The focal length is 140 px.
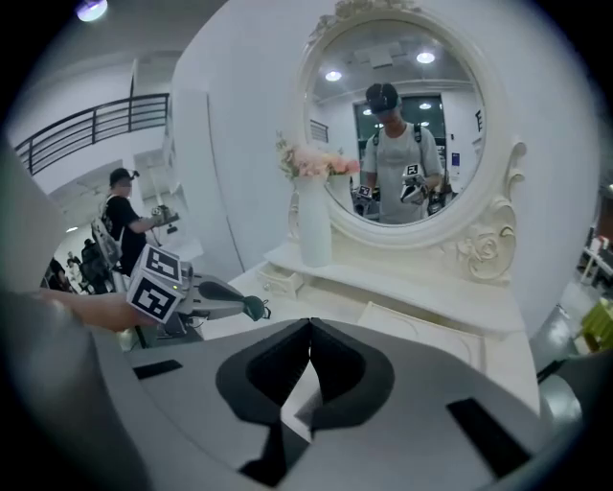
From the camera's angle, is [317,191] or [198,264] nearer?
[317,191]

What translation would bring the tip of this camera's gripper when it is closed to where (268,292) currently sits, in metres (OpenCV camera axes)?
(-0.131, 0.099, 0.354)

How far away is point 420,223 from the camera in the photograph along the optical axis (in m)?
0.298

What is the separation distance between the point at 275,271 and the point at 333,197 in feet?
1.063

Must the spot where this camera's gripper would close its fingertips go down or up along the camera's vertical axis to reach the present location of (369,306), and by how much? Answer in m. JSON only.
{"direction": "down", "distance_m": 0.064}

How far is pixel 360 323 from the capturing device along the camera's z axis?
23.2 cm

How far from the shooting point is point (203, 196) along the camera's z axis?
815 millimetres

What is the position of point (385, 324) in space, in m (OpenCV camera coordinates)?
(0.136, 0.139, 0.227)

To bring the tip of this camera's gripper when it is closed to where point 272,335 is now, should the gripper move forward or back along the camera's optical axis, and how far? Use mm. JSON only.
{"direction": "back", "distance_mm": 28}

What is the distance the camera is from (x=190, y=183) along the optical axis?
72.8 cm

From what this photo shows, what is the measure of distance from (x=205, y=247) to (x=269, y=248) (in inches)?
21.24

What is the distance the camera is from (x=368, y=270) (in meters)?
0.360

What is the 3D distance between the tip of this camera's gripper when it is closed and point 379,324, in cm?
20.0

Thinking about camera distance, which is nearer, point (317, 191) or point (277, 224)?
point (317, 191)

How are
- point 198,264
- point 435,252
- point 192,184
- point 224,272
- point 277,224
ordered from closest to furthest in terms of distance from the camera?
point 435,252 < point 277,224 < point 192,184 < point 198,264 < point 224,272

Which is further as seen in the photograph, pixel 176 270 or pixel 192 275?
pixel 192 275

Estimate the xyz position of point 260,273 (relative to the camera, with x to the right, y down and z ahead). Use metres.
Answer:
(-0.159, 0.084, 0.445)

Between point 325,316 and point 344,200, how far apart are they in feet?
1.142

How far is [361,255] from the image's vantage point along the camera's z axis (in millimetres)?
403

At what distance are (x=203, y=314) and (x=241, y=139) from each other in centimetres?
74.4

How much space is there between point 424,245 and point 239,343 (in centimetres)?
38.2

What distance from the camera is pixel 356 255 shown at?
0.411m

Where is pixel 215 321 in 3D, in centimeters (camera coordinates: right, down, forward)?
(-28.2, 22.1, 35.8)

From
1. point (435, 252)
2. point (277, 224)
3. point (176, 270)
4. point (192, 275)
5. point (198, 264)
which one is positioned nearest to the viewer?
point (176, 270)

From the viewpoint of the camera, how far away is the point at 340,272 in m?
0.370

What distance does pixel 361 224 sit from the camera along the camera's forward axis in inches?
14.88

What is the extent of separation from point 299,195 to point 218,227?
864 mm
